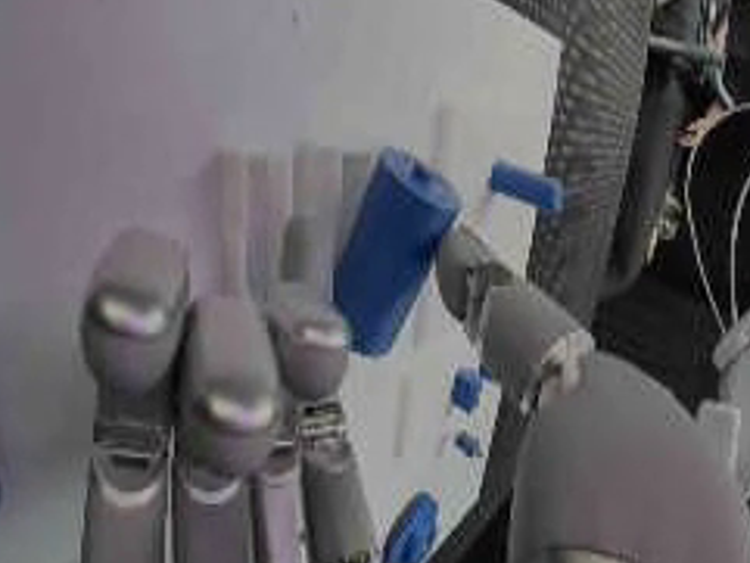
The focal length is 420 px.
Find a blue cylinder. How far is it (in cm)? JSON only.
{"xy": [399, 225], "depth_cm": 14.4}
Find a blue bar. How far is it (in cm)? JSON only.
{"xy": [508, 178], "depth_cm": 22.7}
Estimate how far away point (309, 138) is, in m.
0.142
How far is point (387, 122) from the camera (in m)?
0.167
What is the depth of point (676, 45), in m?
0.864
